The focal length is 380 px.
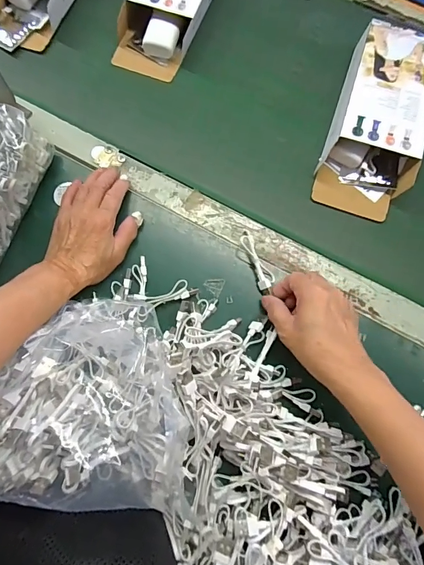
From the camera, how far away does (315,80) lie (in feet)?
1.70

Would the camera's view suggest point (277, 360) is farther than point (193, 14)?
No

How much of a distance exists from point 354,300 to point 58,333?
32.6 cm

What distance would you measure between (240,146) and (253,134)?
0.02 metres

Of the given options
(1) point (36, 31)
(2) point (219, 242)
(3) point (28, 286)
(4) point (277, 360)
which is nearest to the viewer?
(3) point (28, 286)

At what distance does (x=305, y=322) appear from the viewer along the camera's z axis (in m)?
0.36

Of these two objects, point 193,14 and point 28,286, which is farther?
point 193,14

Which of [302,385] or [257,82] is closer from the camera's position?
[302,385]

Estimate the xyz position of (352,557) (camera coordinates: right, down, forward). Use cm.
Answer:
(11.5, 22.7, 33.9)

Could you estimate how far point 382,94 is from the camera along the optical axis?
462 mm

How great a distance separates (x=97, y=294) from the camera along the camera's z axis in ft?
1.38

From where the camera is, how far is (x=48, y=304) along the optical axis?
1.173 ft

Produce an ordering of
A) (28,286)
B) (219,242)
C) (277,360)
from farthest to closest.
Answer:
(219,242) > (277,360) > (28,286)

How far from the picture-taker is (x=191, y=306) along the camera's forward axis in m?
0.41

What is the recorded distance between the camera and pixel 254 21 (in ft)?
1.79

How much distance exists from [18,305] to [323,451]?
1.003 feet

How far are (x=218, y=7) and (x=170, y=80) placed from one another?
0.489ft

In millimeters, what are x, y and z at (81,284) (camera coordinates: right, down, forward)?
(-142, 2, 400)

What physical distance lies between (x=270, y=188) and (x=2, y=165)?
1.103 feet

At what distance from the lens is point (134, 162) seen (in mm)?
476

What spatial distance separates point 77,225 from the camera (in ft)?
1.32

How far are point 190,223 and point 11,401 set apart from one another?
0.26 metres

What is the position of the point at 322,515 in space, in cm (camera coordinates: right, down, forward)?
(10.0, 21.3, 37.1)
